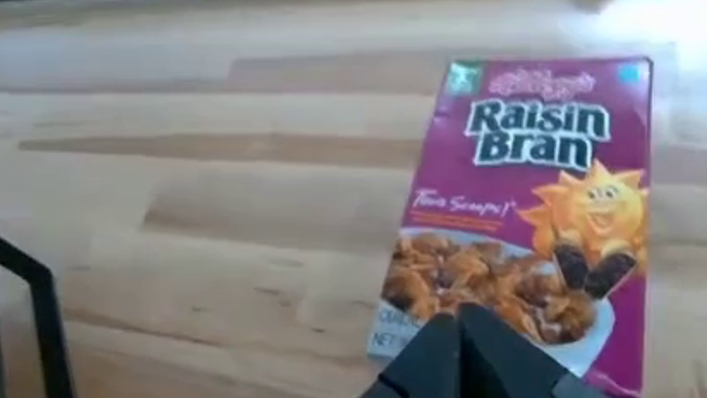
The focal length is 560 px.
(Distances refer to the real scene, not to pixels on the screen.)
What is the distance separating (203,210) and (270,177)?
0.03 meters

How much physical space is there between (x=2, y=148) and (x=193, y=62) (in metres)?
0.12

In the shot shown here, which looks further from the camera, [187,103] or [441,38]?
[187,103]

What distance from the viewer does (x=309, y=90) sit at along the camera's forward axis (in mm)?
292

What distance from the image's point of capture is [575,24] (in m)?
0.26

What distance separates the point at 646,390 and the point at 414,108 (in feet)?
0.51

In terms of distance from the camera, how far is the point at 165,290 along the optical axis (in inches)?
9.58

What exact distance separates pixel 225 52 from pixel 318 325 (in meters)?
0.19

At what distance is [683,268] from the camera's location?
0.18 meters

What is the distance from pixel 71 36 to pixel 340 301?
0.972ft

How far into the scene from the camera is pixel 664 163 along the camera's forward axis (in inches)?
8.12

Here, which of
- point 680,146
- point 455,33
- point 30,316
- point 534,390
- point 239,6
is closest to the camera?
point 534,390

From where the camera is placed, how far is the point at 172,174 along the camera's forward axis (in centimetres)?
28.6

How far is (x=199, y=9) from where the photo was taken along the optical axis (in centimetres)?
36.9

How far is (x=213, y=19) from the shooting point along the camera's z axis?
357mm

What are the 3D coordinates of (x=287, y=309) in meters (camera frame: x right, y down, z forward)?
(-0.025, 0.044, 0.220)

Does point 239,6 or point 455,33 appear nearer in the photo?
point 455,33

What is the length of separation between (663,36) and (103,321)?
0.28 metres

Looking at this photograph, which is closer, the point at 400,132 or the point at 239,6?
the point at 400,132

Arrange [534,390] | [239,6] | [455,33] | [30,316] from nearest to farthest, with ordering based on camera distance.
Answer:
[534,390]
[30,316]
[455,33]
[239,6]

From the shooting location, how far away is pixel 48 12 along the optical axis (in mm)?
425

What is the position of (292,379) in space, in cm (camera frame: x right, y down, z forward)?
(-2.2, 6.6, 20.2)

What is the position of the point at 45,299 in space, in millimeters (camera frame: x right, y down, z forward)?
(-136, 45, 256)
